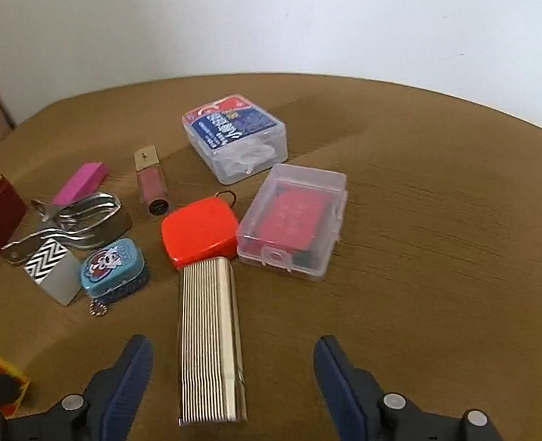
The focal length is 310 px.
true distance the spot at (110, 120) to the spot at (170, 101) - 9 centimetres
depth reading for the spot at (302, 16) - 34 centimetres
distant one of the spot at (315, 387), the spot at (170, 101) - the spot at (170, 101)
shallower of the spot at (54, 179) and the spot at (380, 315) - the spot at (380, 315)
camera depth of the spot at (307, 361) - 13 centimetres
the spot at (110, 120) depth value - 37 centimetres
